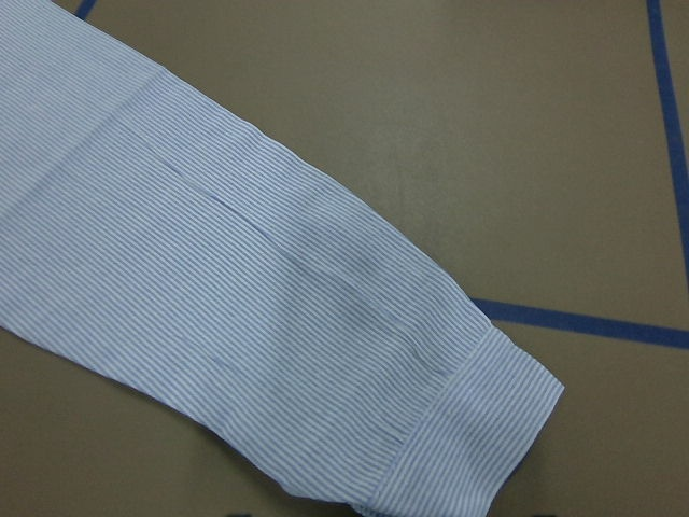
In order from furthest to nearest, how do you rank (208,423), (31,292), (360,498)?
(31,292)
(208,423)
(360,498)

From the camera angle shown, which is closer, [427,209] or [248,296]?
[248,296]

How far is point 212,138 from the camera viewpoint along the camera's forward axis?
0.29m

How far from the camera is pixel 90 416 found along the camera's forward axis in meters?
0.23

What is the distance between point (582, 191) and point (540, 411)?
0.437ft

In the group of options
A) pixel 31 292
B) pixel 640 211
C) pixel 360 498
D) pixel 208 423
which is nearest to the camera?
pixel 360 498

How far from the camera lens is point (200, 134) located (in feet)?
0.97

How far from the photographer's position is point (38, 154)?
0.946 ft

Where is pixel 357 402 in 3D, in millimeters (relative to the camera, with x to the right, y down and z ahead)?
(5, 65, 224)

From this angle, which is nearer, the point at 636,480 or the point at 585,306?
the point at 636,480

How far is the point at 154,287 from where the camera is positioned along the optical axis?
0.25 meters

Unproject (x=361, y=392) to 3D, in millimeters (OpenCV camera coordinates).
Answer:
(7, 62, 226)

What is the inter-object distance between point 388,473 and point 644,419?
0.406ft

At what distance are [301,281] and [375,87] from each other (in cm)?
14.1

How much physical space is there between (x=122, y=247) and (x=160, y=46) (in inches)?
5.88

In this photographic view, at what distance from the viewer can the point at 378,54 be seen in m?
0.33

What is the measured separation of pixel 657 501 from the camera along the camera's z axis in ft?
0.70

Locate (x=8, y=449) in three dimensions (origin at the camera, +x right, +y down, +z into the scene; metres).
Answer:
(-0.149, 0.085, 0.219)

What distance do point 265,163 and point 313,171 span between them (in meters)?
0.03

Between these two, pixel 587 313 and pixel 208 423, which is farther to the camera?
pixel 587 313

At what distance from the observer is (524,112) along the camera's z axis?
1.014ft

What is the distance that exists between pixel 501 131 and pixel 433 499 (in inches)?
8.23

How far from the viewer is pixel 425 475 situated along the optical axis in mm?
208
